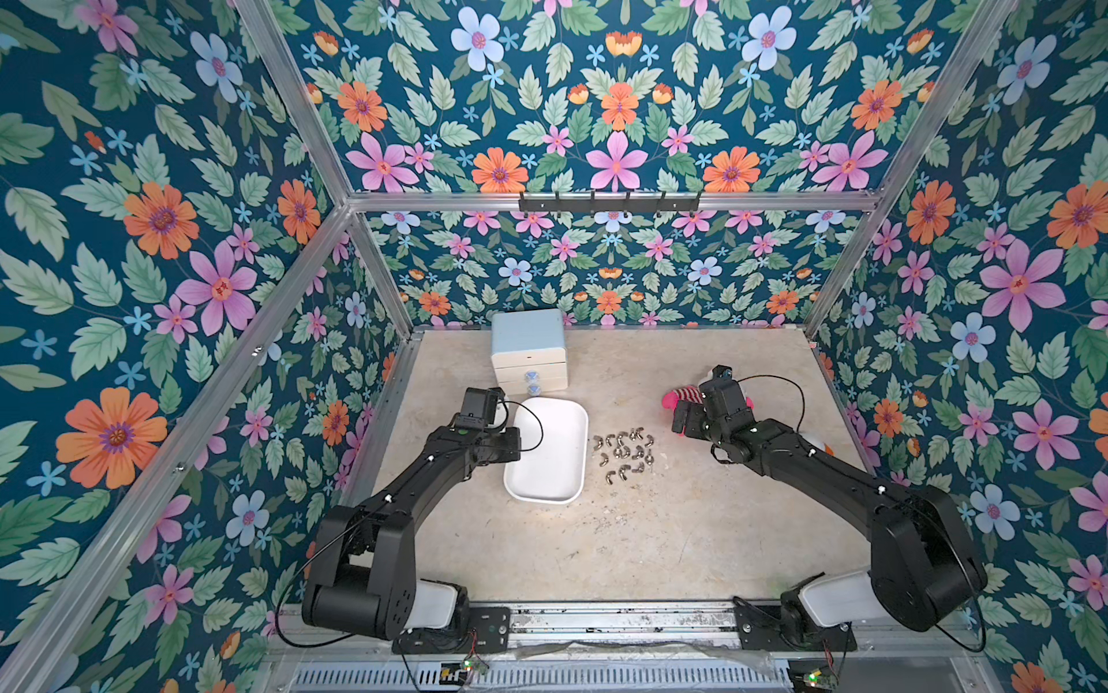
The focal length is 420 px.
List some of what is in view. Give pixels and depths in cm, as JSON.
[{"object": "black hook rail", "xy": [557, 204], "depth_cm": 93.9}]
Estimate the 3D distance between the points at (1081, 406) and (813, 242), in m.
0.600
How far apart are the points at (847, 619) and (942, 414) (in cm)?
48.8
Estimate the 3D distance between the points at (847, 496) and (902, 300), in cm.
63.4
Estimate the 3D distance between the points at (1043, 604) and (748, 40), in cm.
101.4
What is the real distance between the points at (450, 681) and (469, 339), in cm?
79.2
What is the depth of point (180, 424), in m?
0.573
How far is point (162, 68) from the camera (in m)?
0.563
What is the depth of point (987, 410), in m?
0.731
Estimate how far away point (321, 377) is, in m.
0.896
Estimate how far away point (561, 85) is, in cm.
78.1
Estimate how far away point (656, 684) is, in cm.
70.8
